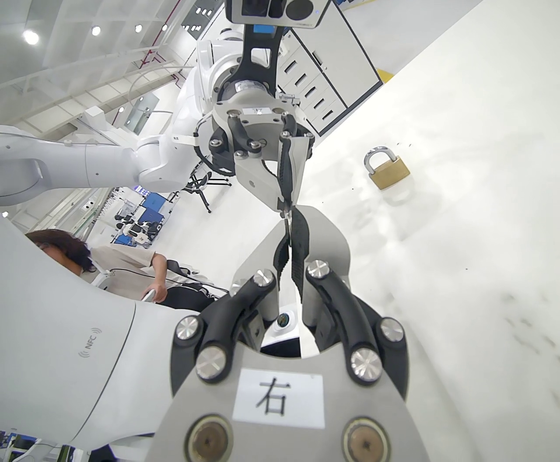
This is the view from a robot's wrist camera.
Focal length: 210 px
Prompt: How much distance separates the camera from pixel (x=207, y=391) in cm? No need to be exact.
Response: 6cm.

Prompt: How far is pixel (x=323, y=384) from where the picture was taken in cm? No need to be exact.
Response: 7cm.

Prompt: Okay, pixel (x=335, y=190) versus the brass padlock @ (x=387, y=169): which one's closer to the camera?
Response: The brass padlock @ (x=387, y=169).

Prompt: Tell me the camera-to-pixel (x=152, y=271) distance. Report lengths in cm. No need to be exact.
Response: 114cm.

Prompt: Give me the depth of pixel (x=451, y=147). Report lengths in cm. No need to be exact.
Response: 26cm.

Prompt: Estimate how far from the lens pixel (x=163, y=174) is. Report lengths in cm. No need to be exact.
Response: 41cm.

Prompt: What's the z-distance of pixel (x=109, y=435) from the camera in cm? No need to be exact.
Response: 25cm.

